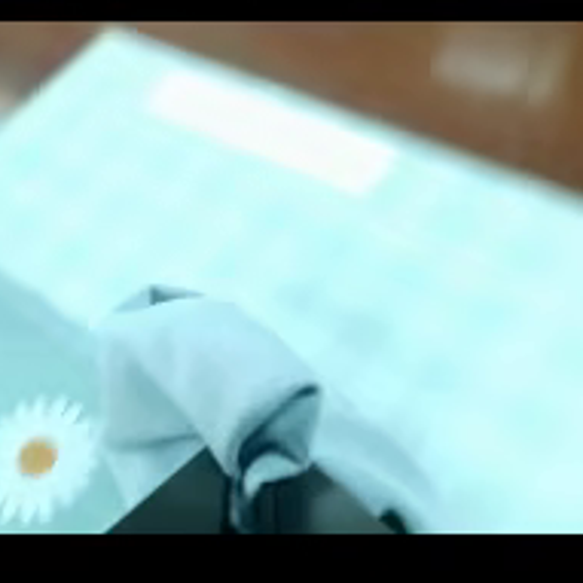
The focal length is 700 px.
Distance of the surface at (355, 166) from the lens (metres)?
The camera is 0.741 metres from the surface at (355, 166).
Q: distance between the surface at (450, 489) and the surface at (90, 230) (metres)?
I get 0.459 metres.
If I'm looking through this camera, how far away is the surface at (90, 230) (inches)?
Roughly 29.8 inches.
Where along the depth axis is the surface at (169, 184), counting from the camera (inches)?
I'd say 30.2 inches.
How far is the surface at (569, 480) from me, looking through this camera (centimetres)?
Roughly 53.6 centimetres from the viewpoint.
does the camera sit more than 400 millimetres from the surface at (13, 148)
Yep.
